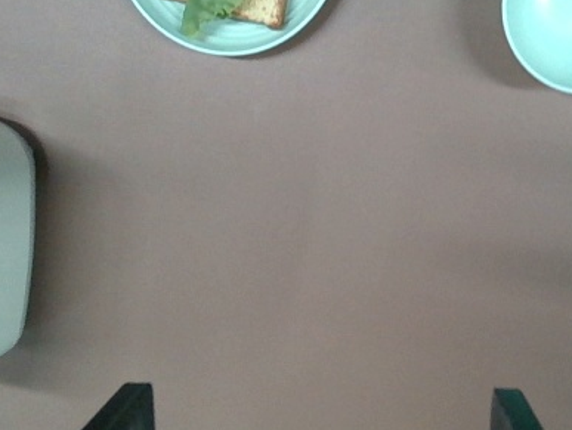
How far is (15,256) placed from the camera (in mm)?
574

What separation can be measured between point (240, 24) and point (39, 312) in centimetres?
37.0

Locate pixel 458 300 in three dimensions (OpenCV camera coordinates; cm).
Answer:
(16.5, 8.2, 53.2)

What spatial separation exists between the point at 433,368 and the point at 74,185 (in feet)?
1.30

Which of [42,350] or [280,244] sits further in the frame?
[42,350]

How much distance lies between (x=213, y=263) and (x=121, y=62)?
20.8 centimetres

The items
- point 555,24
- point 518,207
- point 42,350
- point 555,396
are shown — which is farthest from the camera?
point 42,350

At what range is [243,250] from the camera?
0.57 m

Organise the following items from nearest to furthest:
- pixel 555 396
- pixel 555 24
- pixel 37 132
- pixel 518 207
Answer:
pixel 555 24 < pixel 518 207 < pixel 555 396 < pixel 37 132

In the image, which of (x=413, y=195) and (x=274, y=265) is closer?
(x=413, y=195)

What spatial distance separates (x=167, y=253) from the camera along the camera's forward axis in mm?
588

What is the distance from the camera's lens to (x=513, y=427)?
0.12 metres

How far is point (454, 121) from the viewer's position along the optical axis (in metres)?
0.49

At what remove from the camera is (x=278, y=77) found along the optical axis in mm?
518

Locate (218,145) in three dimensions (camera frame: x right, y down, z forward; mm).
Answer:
(-62, -65, 547)

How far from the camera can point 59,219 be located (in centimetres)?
60.4

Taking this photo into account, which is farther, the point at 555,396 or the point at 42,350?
the point at 42,350

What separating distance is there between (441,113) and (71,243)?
388mm

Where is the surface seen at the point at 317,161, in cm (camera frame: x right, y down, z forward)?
(2.9, -4.9, 52.9)

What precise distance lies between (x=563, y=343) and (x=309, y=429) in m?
0.27

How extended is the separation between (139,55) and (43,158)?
14.5cm

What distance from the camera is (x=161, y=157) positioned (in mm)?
563

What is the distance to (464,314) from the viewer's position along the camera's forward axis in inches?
21.01
